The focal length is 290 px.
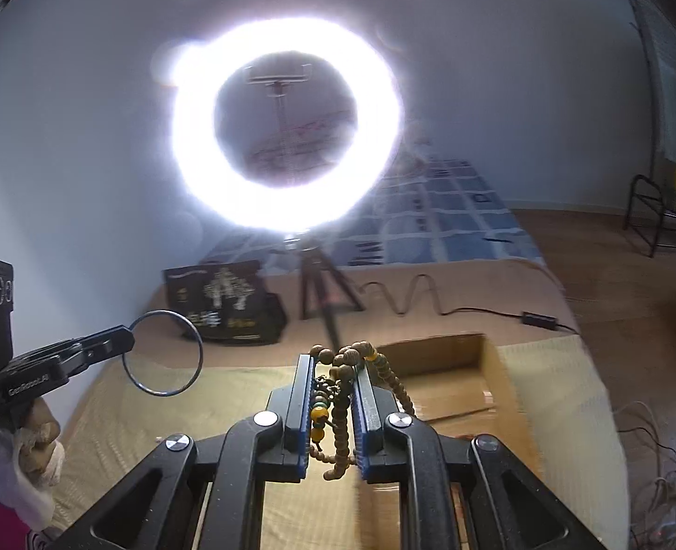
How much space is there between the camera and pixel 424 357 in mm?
357

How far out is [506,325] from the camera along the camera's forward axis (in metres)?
0.409

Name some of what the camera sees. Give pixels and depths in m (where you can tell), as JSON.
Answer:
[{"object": "box", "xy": [454, 384], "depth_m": 0.338}, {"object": "full ring", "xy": [163, 352]}]

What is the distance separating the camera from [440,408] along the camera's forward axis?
0.316 m

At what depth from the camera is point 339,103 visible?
0.929 ft

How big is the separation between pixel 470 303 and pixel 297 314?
0.323 metres

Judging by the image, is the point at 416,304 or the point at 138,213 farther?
the point at 138,213

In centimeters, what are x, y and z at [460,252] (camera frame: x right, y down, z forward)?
(28.7, -5.4, 63.2)

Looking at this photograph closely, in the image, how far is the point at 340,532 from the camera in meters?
0.213

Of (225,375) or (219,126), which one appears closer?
(219,126)

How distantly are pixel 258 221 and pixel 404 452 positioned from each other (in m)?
0.345

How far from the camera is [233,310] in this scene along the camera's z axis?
0.473 meters

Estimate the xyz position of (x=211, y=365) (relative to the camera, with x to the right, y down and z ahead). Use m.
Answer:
(-0.227, 0.161, 0.462)

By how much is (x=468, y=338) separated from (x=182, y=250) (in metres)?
0.848

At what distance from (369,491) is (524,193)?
5.853ft

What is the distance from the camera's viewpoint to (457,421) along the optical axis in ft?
0.971

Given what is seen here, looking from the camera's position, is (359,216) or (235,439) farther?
(359,216)

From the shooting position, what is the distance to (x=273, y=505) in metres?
0.247
